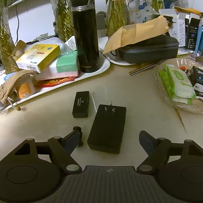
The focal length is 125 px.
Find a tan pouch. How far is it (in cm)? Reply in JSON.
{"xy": [8, 87], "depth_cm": 24.3}
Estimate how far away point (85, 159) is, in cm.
19.7
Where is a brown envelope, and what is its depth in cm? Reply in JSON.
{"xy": [141, 33], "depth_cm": 29.8}
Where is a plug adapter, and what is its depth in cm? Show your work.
Location: (108, 127)
Edges: (92, 124), (123, 130)
Size in pixels = √((123 − 92)² + (130 − 124)²) = 32 px
Physical size ≈ 5.5 cm
Distance = focal length × physical size / size in pixels = 125 × 5.5 / 32 = 21.5 cm
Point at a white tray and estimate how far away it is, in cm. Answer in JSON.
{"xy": [104, 65], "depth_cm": 37.9}
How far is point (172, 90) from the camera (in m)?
0.239
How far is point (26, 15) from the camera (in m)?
0.588
